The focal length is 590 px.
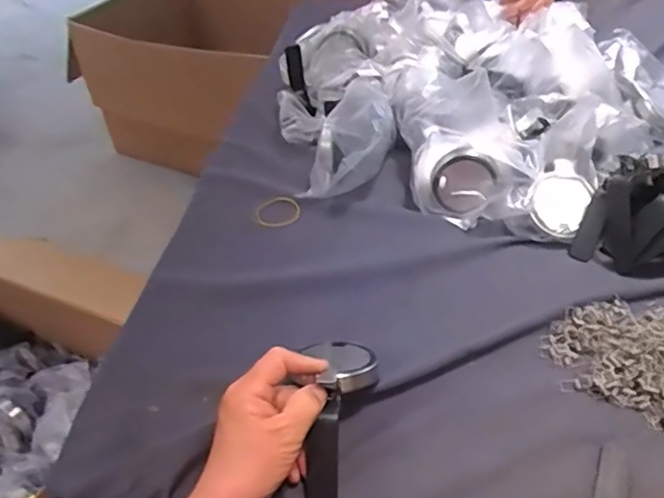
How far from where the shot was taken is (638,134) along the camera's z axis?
68.8cm

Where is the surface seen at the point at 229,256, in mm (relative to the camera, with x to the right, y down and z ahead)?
(-107, 8, 615)

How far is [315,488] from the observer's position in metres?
0.42

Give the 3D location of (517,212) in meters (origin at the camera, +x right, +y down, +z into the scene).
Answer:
(0.189, -0.037, 0.599)

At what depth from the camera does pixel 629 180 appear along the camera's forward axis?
1.812 feet

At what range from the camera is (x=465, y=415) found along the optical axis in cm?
46.5

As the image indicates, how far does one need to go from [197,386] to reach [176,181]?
1.05m

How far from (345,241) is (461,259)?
0.386 ft

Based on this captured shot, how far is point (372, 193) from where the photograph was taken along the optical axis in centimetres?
67.1

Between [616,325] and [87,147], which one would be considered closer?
[616,325]

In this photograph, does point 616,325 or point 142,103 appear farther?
point 142,103

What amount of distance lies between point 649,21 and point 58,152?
1.40 metres

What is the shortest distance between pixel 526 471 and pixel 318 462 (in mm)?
152

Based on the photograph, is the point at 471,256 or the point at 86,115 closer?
the point at 471,256

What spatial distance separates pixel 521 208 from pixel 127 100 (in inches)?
47.02

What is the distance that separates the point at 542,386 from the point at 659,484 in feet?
0.34

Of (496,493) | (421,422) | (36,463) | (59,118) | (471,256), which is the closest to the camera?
(496,493)

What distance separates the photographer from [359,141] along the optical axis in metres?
0.62

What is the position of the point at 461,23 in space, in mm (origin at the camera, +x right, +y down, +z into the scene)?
(185, -323, 846)

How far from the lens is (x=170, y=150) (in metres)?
1.59

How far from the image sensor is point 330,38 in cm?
79.0

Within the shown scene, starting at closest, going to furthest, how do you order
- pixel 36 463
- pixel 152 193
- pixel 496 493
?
pixel 496 493
pixel 36 463
pixel 152 193

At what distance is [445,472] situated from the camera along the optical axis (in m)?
0.43
